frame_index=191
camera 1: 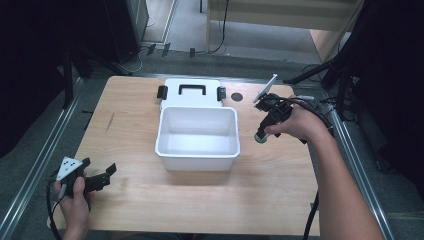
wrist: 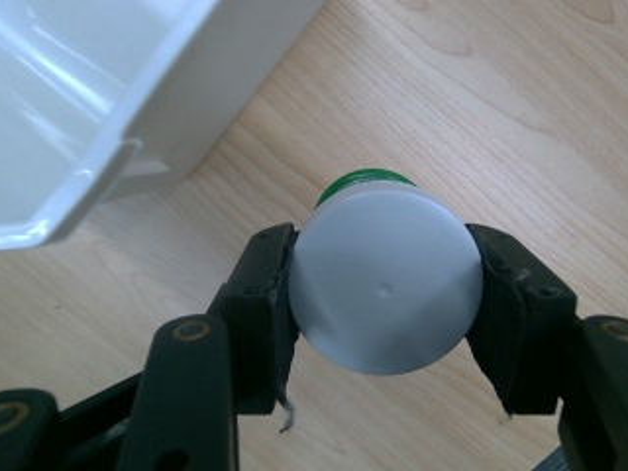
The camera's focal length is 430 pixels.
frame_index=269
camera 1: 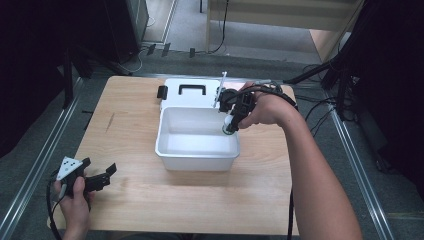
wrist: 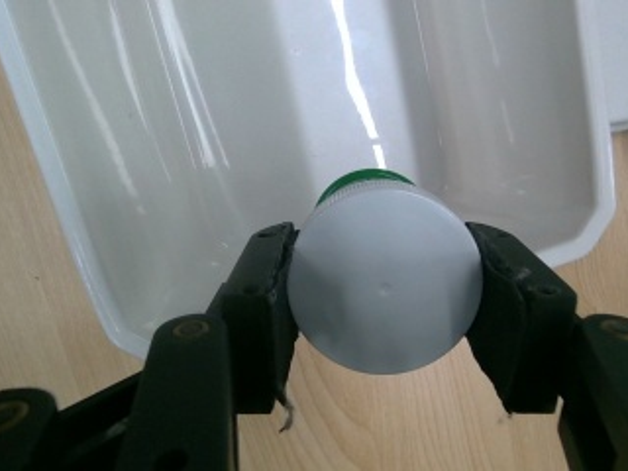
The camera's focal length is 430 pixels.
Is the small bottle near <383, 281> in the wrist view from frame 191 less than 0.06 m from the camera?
no
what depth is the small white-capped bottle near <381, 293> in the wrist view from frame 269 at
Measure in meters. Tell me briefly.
Roughly 0.086 m from the viewpoint.
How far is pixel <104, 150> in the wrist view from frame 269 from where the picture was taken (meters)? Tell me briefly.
0.169 m, roughly.
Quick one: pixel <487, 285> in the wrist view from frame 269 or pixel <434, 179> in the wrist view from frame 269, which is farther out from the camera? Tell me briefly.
I think pixel <434, 179> in the wrist view from frame 269.
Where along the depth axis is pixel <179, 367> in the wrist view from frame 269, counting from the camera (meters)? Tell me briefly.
Depth: 0.062 m.
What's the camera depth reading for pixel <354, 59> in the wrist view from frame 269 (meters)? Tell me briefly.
It's about 0.249 m away.
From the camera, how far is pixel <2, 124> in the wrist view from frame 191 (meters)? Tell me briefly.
Somewhere near 0.201 m.
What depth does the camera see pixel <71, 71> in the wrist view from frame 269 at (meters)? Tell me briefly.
Around 0.159 m.
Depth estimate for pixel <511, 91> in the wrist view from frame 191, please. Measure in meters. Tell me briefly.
Looks like 0.225 m.
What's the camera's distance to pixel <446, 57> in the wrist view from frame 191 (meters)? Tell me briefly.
Looks like 0.224 m.
